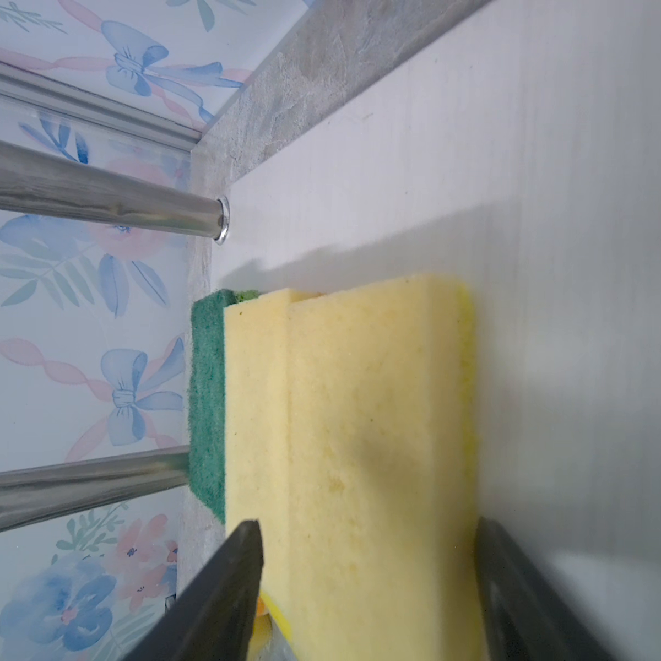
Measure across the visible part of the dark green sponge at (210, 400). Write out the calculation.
Actual size ≈ 12.5 cm
Endpoints: (196, 497), (227, 290)
Size in the image = sqrt((227 - 196)^2 + (497 - 290)^2) = 209 px
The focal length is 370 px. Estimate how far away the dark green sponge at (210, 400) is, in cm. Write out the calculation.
Distance = focal length * actual size / size in the image = 370 * 12.5 / 209 = 22.1 cm
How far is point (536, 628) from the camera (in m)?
0.062
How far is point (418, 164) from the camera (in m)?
0.119
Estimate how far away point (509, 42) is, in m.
0.095
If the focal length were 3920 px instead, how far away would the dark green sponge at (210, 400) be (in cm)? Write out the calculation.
Distance = focal length * actual size / size in the image = 3920 * 12.5 / 209 = 234.4 cm
